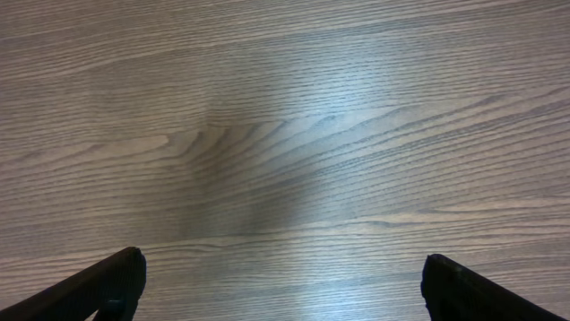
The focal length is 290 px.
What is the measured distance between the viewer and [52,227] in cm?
33.7

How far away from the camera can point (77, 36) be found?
316 millimetres

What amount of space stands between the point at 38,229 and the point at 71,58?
0.661 ft

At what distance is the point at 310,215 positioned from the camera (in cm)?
33.5

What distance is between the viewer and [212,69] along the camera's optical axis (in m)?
0.319

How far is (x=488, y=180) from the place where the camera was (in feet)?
1.080

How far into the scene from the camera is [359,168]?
32.9cm

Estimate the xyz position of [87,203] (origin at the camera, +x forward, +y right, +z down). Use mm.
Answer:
(334, -228, 50)

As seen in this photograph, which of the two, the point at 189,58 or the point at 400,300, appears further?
the point at 400,300

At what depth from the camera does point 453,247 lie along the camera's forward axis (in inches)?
13.29

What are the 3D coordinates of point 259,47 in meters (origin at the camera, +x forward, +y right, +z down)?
(0.316, -0.028, -0.123)

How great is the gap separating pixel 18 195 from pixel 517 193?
1.889 feet

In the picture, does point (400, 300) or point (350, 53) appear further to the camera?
point (400, 300)

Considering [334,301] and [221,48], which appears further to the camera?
[334,301]

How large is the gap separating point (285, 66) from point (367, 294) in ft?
0.920

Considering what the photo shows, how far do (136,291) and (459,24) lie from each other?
0.374 m

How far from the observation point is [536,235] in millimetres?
336

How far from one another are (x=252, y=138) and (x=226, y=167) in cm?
4.4

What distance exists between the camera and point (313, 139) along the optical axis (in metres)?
0.326

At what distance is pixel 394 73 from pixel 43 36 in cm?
38.6

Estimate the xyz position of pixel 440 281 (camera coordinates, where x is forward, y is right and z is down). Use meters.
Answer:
(0.085, 0.046, 0.036)
